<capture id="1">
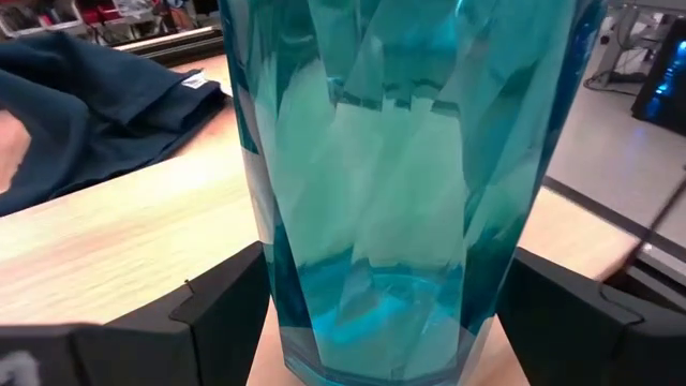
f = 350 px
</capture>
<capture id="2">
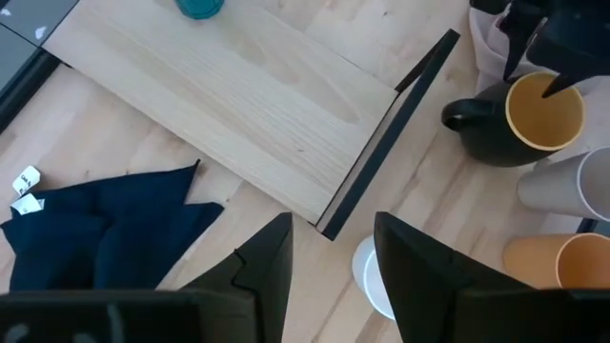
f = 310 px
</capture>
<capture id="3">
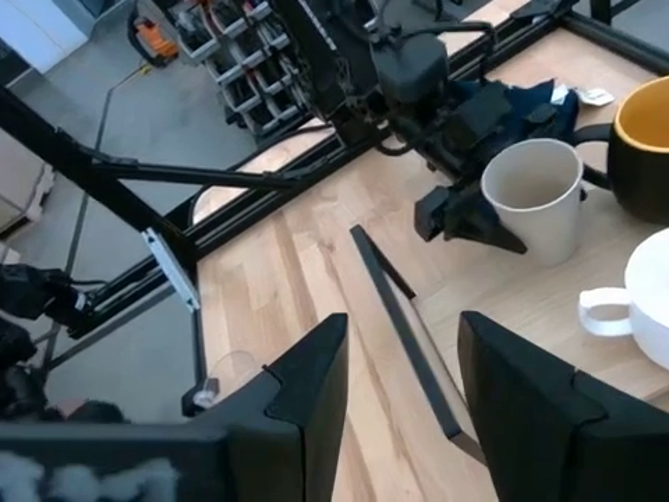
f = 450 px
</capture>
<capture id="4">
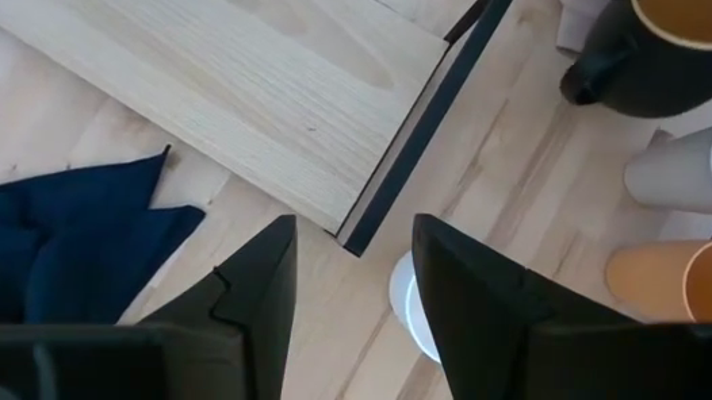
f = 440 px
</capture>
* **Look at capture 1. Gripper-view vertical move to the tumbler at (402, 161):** Up.
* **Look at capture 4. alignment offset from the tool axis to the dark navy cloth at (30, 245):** Left: 26 cm, down: 14 cm.
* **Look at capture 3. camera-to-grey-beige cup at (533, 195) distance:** 43 cm.
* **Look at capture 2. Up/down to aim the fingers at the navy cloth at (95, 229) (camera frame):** Down.
